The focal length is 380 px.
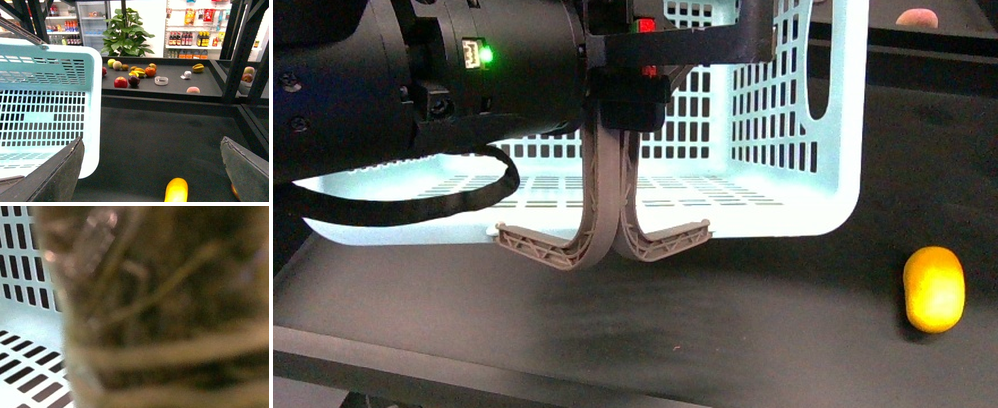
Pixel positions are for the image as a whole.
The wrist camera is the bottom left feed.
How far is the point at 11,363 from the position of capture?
0.281 m

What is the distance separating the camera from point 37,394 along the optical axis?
0.253 metres

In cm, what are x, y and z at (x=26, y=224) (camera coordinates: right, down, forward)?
(-8.9, -6.8, 29.9)

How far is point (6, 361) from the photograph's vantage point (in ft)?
0.930

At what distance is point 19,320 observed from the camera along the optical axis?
32.6 cm

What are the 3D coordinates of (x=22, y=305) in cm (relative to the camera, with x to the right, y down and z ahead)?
(-10.2, -0.1, 33.2)

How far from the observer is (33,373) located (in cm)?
27.1

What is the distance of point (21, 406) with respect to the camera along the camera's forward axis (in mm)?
244

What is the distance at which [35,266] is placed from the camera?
312 mm

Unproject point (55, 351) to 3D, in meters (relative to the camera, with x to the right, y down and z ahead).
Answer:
(-0.063, 0.035, 0.293)

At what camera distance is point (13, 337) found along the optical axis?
30.7 centimetres

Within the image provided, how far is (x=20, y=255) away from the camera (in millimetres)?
315
